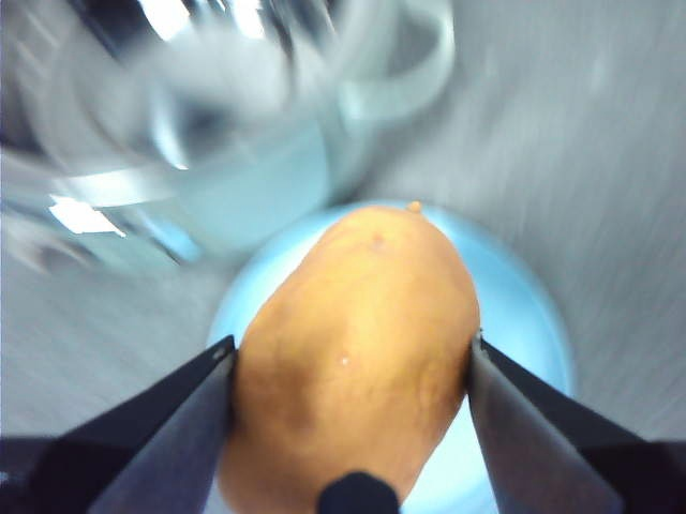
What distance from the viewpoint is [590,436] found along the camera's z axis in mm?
83

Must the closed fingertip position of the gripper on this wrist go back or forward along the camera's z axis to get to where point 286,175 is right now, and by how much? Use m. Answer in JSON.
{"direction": "forward", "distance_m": 0.092}

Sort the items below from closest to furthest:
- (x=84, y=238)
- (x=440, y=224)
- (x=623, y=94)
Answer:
(x=84, y=238) → (x=440, y=224) → (x=623, y=94)

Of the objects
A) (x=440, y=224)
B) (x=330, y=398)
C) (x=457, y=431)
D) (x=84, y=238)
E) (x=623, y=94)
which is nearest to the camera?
(x=330, y=398)

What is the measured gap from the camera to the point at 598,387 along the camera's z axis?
271mm

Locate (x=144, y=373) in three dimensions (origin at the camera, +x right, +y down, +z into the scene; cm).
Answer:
(-12.1, 6.9, 28.2)

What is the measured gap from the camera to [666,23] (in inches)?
12.66

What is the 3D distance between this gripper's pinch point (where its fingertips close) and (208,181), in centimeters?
10.2

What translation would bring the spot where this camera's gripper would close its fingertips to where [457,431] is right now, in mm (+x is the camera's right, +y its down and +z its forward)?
(58, 70, 131)

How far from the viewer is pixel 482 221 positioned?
0.960 ft

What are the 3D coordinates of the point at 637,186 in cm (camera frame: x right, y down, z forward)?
(17.4, -4.2, 29.6)

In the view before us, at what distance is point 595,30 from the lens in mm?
322

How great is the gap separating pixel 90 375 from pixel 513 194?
27.4cm

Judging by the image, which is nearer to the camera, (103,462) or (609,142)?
(103,462)

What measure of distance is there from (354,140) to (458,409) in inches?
6.64

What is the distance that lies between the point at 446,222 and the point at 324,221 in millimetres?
74

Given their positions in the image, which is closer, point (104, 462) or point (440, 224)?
point (104, 462)

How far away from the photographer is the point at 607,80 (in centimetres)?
31.3

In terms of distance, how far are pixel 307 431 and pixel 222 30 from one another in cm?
27.3

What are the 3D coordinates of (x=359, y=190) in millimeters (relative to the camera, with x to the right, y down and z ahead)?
(5, -40, 297)

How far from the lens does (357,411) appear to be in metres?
0.10

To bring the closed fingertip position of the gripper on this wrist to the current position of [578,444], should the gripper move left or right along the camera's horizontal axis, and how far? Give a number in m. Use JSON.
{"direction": "right", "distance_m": 0.038}

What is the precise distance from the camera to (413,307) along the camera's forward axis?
11.0 cm

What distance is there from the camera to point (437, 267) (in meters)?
0.12

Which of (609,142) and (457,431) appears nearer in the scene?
(457,431)

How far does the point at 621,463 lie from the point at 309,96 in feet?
0.53
